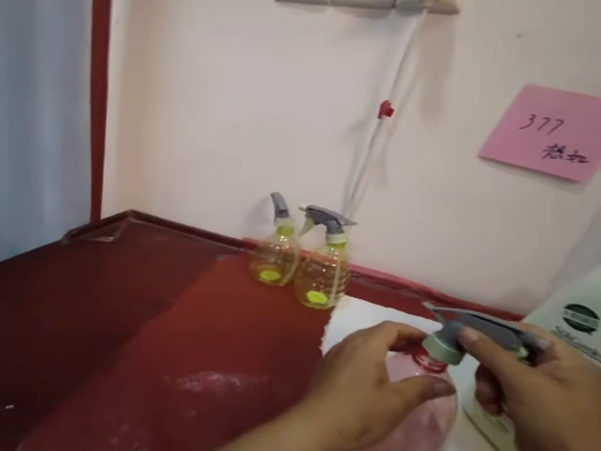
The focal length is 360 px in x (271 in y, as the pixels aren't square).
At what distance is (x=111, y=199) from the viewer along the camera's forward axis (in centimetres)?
74.1

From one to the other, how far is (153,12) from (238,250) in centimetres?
55.9

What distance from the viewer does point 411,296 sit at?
0.631 metres

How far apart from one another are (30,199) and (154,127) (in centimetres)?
25.7

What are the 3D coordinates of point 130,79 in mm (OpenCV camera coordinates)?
(-304, -342, 582)

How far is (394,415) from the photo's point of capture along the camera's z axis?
28.5 centimetres

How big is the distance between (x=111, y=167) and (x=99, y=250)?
236mm

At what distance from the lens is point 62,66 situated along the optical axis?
1.433 feet

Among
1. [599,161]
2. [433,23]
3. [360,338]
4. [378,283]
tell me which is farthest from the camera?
[378,283]

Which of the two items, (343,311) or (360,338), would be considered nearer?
(360,338)

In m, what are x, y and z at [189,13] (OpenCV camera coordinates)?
(-0.175, -0.441, 0.500)

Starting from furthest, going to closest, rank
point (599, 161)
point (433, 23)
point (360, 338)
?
point (599, 161) → point (433, 23) → point (360, 338)

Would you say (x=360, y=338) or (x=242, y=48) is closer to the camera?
(x=360, y=338)

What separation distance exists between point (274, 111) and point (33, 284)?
1.585 feet

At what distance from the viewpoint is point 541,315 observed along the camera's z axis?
36.6cm

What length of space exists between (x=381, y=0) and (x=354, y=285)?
1.870 ft

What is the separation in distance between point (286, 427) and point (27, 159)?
51.5 cm

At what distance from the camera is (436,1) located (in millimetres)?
427

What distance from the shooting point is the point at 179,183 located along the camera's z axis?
68.0 centimetres

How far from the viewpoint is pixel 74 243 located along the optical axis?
0.607 m

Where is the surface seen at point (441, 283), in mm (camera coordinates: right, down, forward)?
(228, 119, 635)

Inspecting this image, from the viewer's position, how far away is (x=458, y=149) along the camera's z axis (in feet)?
1.742
